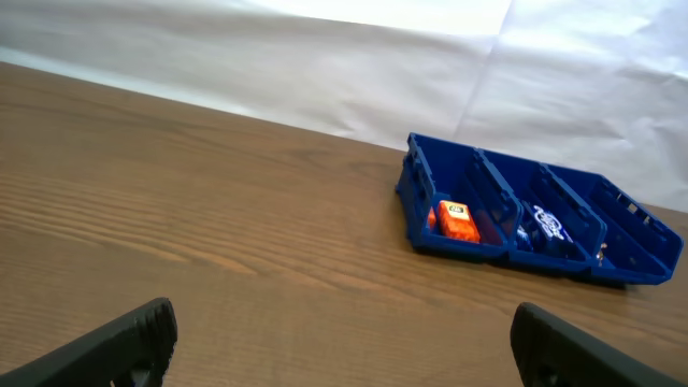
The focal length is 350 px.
How far does the camera sit from the tray @ (x=452, y=245)?
374 mm
What is the direct line distance between point (x=520, y=213) and the tray @ (x=452, y=245)?
78 mm
Depth of point (x=517, y=273) from the viewer?
401 mm
What is the depth value of point (x=142, y=15)?
533 mm
Say the depth of point (x=487, y=34).
511 mm
